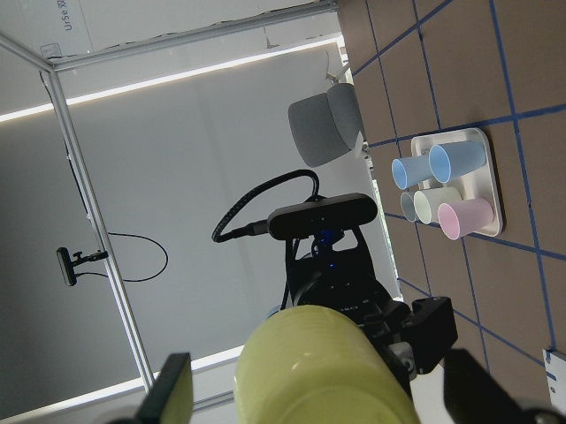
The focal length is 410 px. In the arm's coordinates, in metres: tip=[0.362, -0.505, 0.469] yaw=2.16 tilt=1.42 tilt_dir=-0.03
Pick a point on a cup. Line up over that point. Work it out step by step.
Cup: pixel (327, 370)
Spot straight below the gripper: right of the image
Offset right in the image ~ 0.004 m
Offset up in the image ~ -0.001 m
Image right, in the arm's axes = (cos(yaw), sin(yaw)) = (cos(2.16), sin(2.16)) = (-0.556, 0.831)
Image up, in the arm's axes = (-sin(yaw), cos(yaw)) = (-0.831, -0.556)
Move = offset right * image right + offset up * image up = 0.004 * (-0.556, 0.831) + (-0.001) * (-0.831, -0.556) = (-0.001, 0.004) m
Goal = tip + move = (0.362, -0.505) + (-0.001, 0.004) = (0.361, -0.501) m
Distance to move = sqrt((-0.001)**2 + 0.004**2) = 0.004 m
Lined up to begin with (within 0.02 m)? 0.004 < 0.02, so yes
